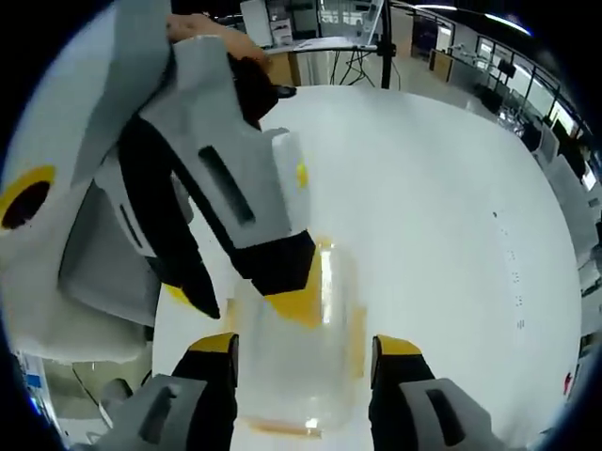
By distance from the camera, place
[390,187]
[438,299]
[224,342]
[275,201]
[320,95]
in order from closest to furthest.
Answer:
[275,201] < [224,342] < [438,299] < [390,187] < [320,95]

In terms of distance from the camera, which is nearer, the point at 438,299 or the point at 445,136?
the point at 438,299

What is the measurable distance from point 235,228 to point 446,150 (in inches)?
18.34

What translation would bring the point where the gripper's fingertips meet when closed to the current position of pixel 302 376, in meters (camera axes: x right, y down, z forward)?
(-0.011, 0.097, 0.060)

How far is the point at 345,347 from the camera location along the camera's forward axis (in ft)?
0.65

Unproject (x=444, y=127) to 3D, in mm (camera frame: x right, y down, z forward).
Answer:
(374, -302, 355)

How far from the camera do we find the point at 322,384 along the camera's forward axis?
0.593ft

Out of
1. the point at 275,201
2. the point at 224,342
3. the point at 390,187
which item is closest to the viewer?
the point at 275,201

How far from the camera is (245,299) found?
23.4cm

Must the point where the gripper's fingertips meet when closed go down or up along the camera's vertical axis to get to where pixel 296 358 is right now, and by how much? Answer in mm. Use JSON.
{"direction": "down", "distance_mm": 77}

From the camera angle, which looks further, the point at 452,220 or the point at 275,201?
the point at 452,220

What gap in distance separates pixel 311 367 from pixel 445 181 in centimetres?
36.3

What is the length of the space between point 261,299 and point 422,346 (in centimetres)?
20.9

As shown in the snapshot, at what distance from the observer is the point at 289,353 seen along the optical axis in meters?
0.20

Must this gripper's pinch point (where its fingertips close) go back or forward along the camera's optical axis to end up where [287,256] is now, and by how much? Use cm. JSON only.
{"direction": "back", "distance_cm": 6.4}

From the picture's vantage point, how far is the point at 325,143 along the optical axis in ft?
1.12

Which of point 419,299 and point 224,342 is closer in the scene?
point 224,342

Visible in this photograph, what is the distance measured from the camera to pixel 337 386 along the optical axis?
0.583ft

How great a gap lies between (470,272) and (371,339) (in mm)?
179

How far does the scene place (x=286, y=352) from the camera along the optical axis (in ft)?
0.66

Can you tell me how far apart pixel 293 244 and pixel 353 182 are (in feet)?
0.86

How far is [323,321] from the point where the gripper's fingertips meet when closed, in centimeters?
9.4

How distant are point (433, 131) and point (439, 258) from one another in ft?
1.12

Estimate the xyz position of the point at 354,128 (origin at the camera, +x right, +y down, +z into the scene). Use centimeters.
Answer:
(11.0, -24.1, 36.0)

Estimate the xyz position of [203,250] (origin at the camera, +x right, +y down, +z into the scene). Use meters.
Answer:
(-0.148, 0.013, 0.271)

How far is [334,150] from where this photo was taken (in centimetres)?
33.0

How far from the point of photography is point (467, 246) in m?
0.23
